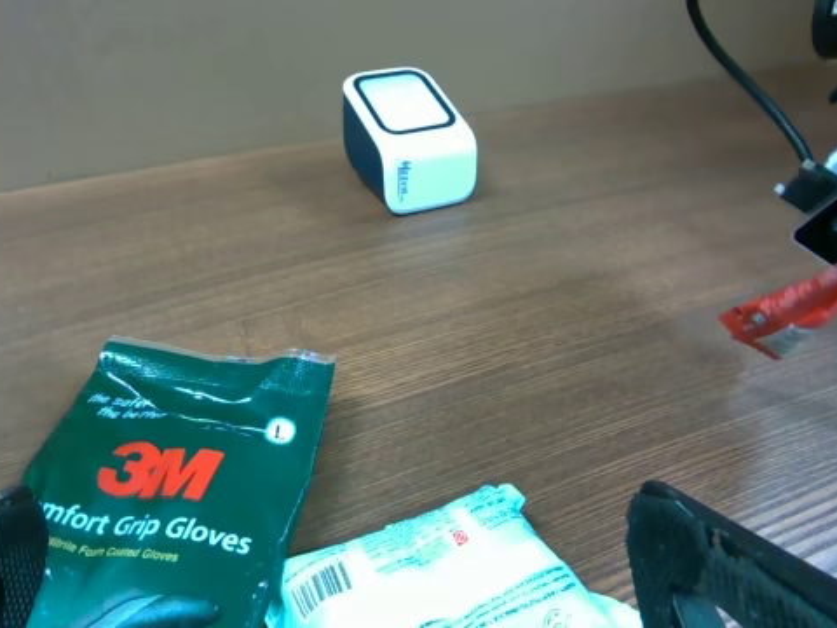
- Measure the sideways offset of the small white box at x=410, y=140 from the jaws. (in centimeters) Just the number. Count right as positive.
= +5.7
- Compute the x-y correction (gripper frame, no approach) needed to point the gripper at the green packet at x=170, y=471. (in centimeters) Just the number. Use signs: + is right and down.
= (-7.8, +10.8)
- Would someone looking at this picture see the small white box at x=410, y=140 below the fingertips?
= no
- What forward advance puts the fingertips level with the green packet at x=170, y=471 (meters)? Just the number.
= 0.132
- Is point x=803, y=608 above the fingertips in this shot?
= no
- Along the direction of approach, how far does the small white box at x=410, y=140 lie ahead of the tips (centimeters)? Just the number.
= 40.6
